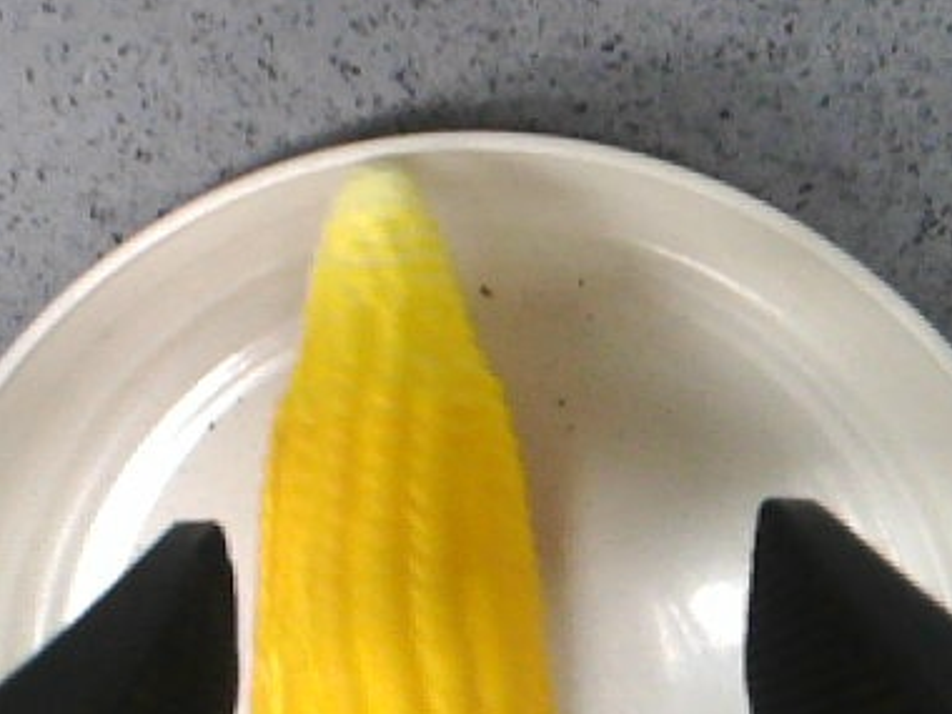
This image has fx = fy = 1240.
Must the jaws be moved left so they line up with the cream round plate?
1: Yes 2: No
2: No
If the gripper moves 14 centimeters in the direction it points, is it still short of the cream round plate, or not?
1: Yes 2: No
2: No
